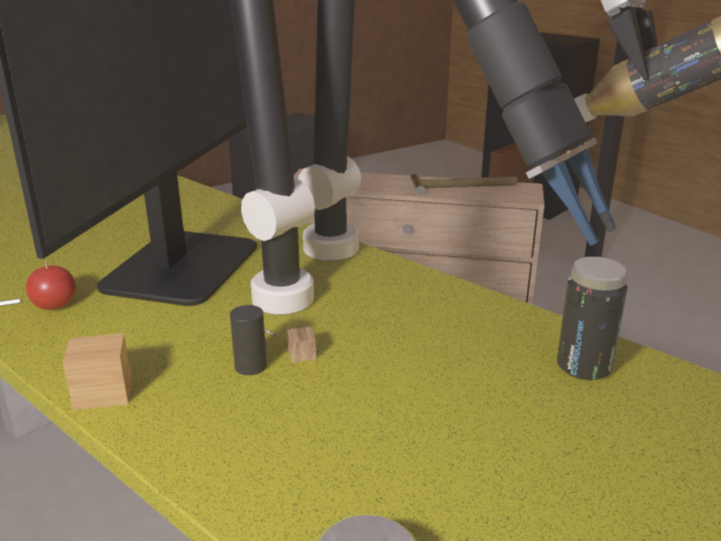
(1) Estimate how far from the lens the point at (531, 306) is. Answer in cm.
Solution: approximately 99.1 cm
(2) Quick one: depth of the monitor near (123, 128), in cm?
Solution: approximately 89.7 cm
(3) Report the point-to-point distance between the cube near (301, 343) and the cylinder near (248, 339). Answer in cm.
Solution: approximately 7.0 cm
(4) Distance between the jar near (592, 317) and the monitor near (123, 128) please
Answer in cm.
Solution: approximately 60.1 cm
